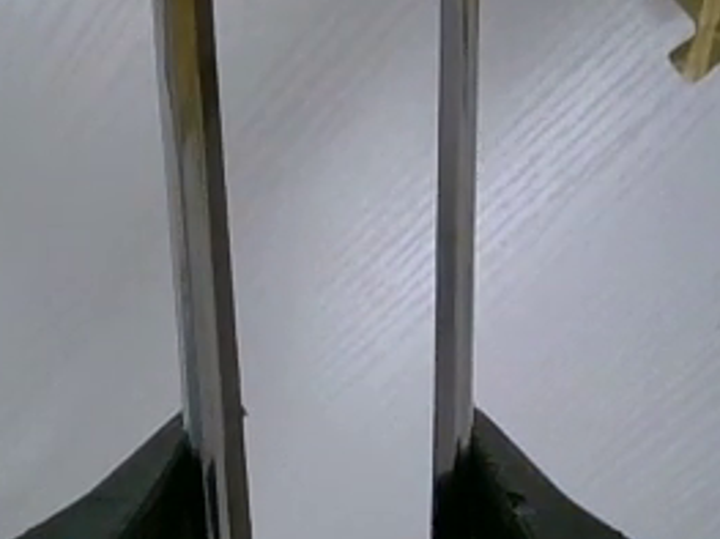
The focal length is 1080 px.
**Question:** Find the distance between pixel (x=707, y=515) and pixel (x=110, y=97). Report lengths in inches. Round it.
**Answer:** 8 in

**Question:** How far from the camera would you say pixel (x=12, y=419) is? Report lengths in inches. Round it.
**Answer:** 13 in

**Question:** how far away is pixel (x=329, y=277) from the camera in this shot
Report lengths in inches. Round it.
**Answer:** 11 in

**Question:** Please report the distance between the lens and pixel (x=707, y=515). Report lengths in inches. Round it.
**Answer:** 12 in

**Question:** So how far away from us is pixel (x=86, y=140) in this picture? Report lengths in inches. Round it.
**Answer:** 11 in

**Question:** Distance of pixel (x=329, y=277) relative to pixel (x=707, y=151)? Report lengths in inches. Round it.
**Answer:** 4 in

**Question:** what is distance of pixel (x=707, y=151) to the camera
Report lengths in inches. Round it.
**Answer:** 10 in

**Question:** Guess how far pixel (x=110, y=97) is from the lens. Report lengths in inches. Round it.
**Answer:** 11 in

